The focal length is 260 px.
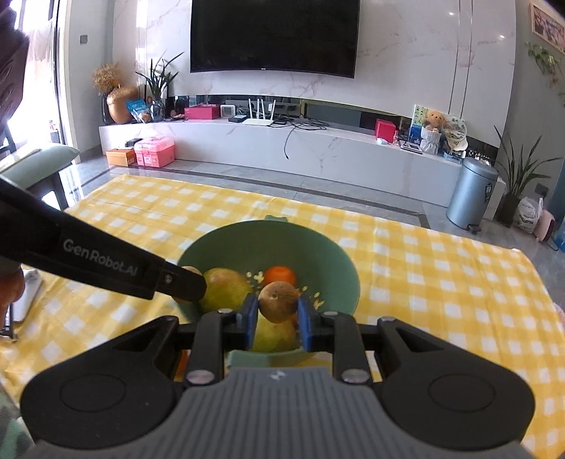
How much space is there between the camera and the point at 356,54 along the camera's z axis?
54.22 inches

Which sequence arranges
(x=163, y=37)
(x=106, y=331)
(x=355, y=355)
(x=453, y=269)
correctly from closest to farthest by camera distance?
(x=355, y=355)
(x=106, y=331)
(x=453, y=269)
(x=163, y=37)

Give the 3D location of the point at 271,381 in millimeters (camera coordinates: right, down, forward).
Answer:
(-2, 32, 53)

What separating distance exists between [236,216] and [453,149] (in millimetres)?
1669

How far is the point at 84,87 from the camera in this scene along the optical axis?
1.72 m

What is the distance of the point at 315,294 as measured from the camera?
342 mm

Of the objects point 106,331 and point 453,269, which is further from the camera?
point 453,269

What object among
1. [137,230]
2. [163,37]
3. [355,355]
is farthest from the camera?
[163,37]

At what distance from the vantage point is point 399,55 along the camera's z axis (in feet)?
4.25

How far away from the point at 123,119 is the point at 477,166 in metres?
2.71

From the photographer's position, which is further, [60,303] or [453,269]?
[453,269]

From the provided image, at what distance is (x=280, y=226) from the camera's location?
0.35 metres

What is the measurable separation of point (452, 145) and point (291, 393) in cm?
193.2

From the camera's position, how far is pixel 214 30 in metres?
1.42

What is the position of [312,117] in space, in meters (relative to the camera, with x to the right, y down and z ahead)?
(0.247, -0.886, 1.802)

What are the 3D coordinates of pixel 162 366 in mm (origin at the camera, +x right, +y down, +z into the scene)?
(-34, 37, 65)

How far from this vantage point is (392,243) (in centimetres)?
46.1

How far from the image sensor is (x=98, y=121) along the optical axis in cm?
205.4

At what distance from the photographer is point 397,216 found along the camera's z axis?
1384mm

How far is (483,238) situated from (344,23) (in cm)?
157.6

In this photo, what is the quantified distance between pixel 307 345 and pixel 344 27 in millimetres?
1804

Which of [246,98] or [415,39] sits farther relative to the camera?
[246,98]

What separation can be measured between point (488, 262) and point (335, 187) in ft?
4.14
